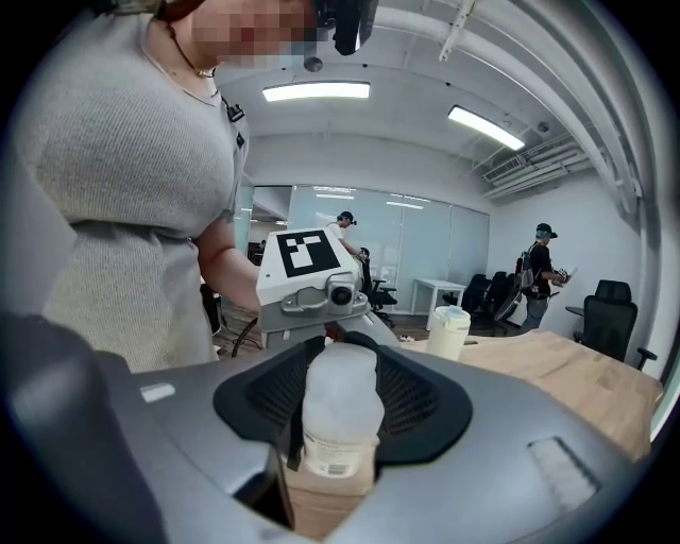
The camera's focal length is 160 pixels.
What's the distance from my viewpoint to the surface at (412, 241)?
298.2 centimetres.

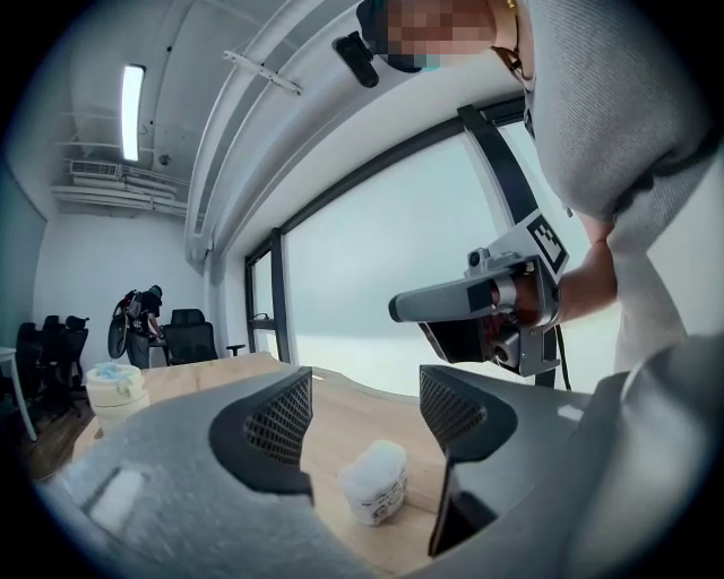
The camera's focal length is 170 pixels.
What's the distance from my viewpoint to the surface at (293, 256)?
140.2 centimetres.

